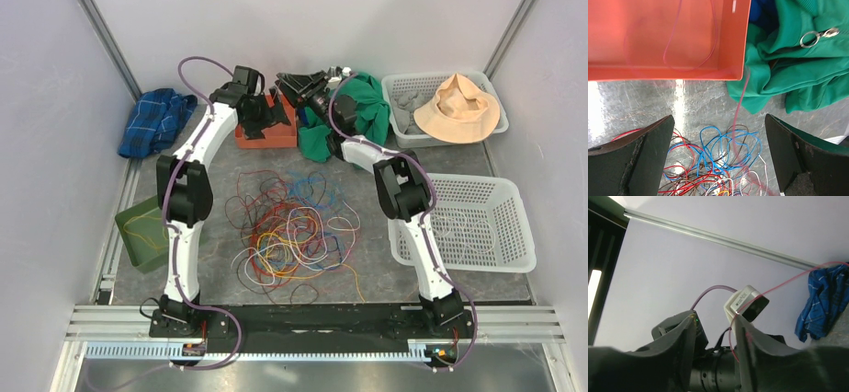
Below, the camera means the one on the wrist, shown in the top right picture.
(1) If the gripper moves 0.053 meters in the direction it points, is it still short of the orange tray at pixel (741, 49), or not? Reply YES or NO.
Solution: YES
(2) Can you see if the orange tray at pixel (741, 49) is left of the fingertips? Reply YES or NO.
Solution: NO
